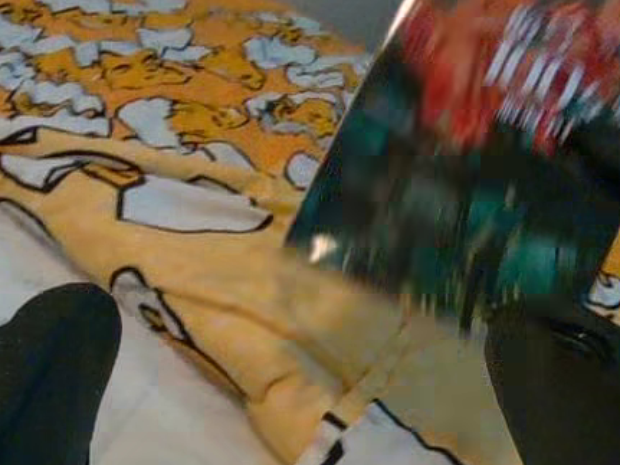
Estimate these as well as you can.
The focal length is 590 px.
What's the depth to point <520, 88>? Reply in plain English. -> Close to 30.9 cm.
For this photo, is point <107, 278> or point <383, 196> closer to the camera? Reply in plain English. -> That would be point <383, 196>.
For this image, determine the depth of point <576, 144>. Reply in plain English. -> I'd estimate 30.3 cm.
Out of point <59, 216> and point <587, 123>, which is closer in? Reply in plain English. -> Point <587, 123>, by the look of it.
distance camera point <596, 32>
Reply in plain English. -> Estimated at 31.5 cm.
